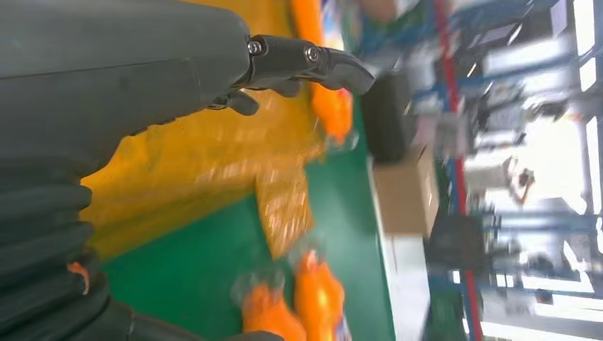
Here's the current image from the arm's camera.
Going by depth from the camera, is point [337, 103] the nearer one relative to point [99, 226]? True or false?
false
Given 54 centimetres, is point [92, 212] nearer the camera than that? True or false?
true
